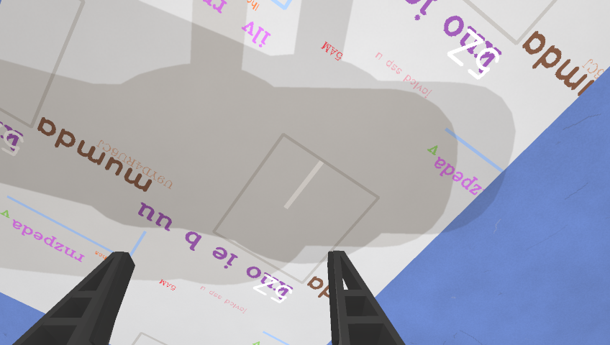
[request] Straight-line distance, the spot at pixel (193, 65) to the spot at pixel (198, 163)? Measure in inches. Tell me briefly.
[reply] Close to 1.7 inches.
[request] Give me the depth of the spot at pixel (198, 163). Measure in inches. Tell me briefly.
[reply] 7.0 inches.
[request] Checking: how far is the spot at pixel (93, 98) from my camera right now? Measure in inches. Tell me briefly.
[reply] Around 6.6 inches.
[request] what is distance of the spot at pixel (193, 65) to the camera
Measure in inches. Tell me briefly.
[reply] Depth: 6.3 inches.
